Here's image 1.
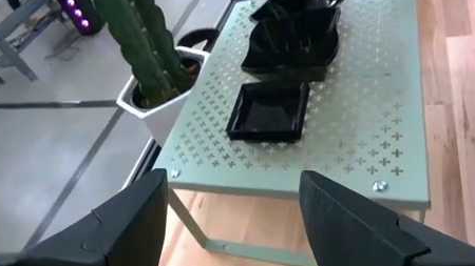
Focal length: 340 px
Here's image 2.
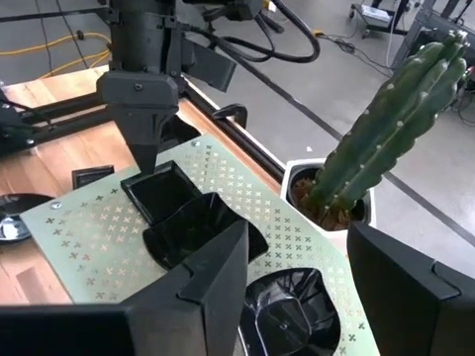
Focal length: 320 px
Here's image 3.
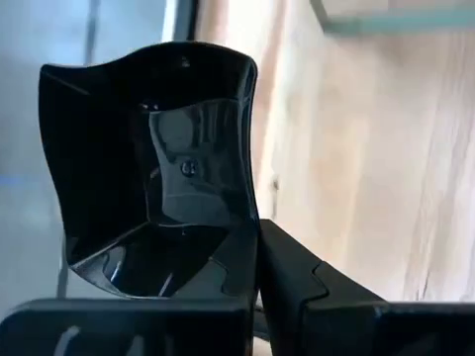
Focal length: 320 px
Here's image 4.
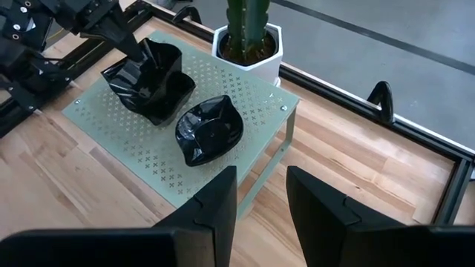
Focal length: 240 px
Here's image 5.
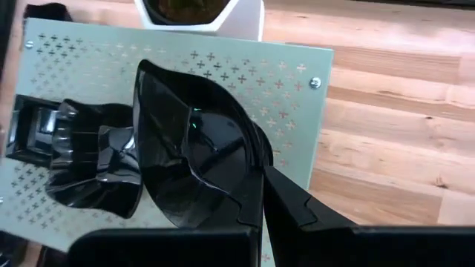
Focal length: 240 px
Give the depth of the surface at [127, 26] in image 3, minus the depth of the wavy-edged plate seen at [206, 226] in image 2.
122.6 centimetres
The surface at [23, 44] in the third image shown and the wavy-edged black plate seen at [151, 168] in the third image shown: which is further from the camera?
The surface at [23, 44] in the third image shown
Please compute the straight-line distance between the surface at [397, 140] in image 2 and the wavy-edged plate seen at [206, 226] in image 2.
About 20.6 centimetres
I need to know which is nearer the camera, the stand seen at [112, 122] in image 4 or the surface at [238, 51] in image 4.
The stand seen at [112, 122] in image 4
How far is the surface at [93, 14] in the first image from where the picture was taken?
About 330.0 centimetres
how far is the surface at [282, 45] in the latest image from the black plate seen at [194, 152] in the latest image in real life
About 12.3 centimetres
